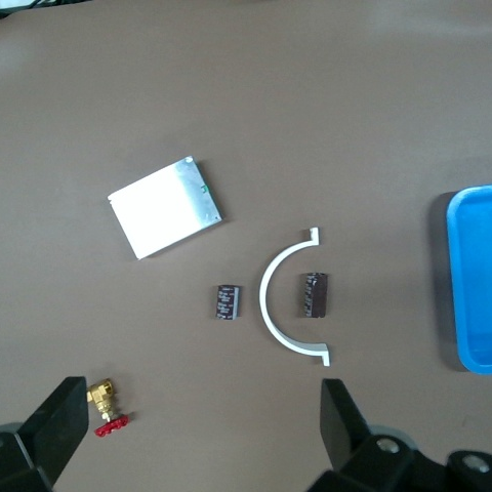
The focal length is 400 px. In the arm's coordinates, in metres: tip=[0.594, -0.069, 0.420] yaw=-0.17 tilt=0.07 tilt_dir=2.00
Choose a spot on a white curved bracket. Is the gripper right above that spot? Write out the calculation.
White curved bracket: at (311, 349)
Where the gripper would land: (233, 285)
Error right in the picture: about 0.111 m
Error up in the picture: about -0.095 m
Picture right, in the arm's axes = (cos(yaw), sin(yaw)) = (cos(-0.17), sin(-0.17)) = (0.986, -0.169)
Picture up, in the arm's axes = (-sin(yaw), cos(yaw)) = (0.169, 0.986)
Move = error right * picture right + error up * picture up = 0.111 * (0.986, -0.169) + (-0.095) * (0.169, 0.986) = (0.093, -0.112) m
Goal = tip + move = (0.594, -0.069) + (0.093, -0.112) = (0.687, -0.181) m
Length of the move = sqrt(0.093^2 + (-0.112)^2) = 0.146 m
Lined up (within 0.02 m)? 0.146 >= 0.02, so no
